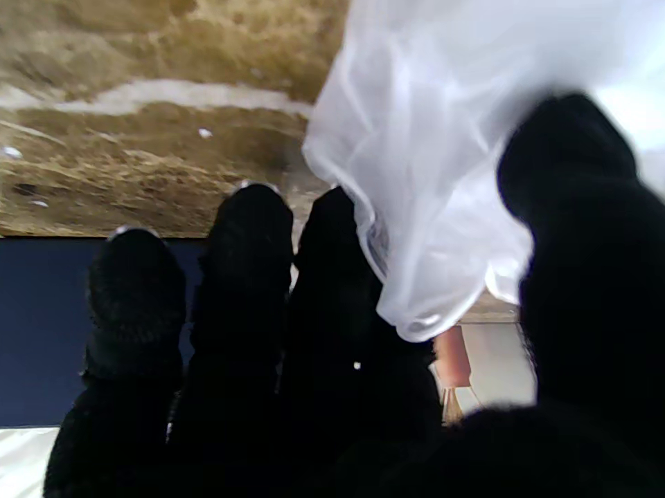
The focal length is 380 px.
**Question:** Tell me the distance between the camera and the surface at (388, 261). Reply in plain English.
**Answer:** Roughly 97 millimeters from the viewpoint.

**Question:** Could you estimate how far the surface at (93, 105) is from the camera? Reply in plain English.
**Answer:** About 80 millimeters.

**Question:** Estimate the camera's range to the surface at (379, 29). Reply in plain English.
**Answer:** 67 millimeters from the camera.

